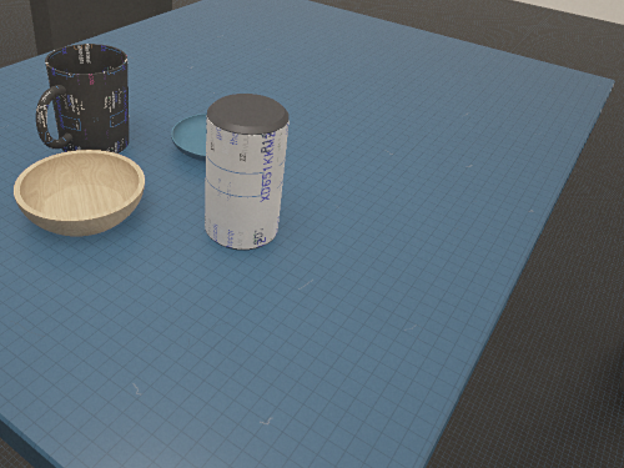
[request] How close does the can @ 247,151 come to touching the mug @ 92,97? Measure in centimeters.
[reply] 14.4 cm
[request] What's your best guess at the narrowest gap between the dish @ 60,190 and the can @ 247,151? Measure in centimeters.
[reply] 5.8 cm
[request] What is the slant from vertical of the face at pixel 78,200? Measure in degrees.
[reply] 90 degrees
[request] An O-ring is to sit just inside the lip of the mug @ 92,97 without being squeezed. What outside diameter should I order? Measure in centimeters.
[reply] 7.7 cm
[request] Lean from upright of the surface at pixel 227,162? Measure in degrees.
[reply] 0 degrees
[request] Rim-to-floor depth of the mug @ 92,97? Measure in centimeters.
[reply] 9.5 cm
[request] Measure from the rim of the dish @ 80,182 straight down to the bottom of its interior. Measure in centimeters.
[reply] 2.8 cm
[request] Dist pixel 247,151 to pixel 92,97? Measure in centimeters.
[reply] 20.8 cm
